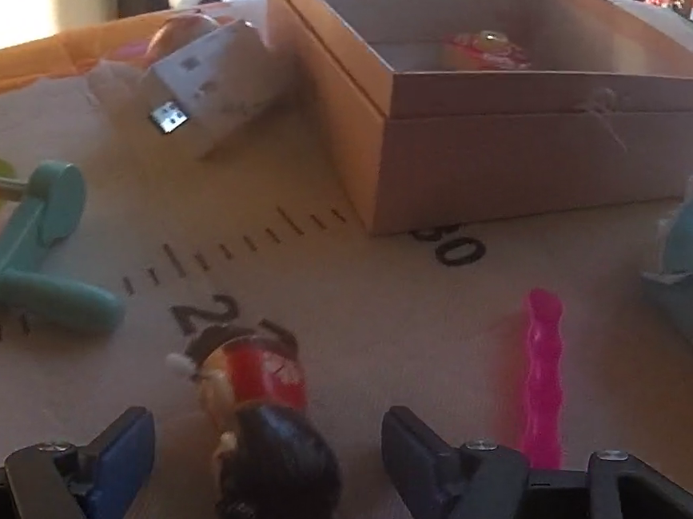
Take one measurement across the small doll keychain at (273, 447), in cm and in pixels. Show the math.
Real size ≈ 2.6 cm
Opposite edges: (213, 467), (319, 433)
Size in pixels = sqrt((319 - 213)^2 + (467 - 433)^2) = 111 px
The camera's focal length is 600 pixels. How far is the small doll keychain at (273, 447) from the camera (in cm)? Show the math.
Depth = focal length * real size / size in pixels = 600 * 2.6 / 111 = 14.1 cm
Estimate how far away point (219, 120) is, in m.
0.271
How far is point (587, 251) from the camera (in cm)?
22.8
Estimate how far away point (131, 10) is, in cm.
90.5
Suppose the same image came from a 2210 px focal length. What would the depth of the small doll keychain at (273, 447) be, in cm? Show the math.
Depth = focal length * real size / size in pixels = 2210 * 2.6 / 111 = 51.8 cm
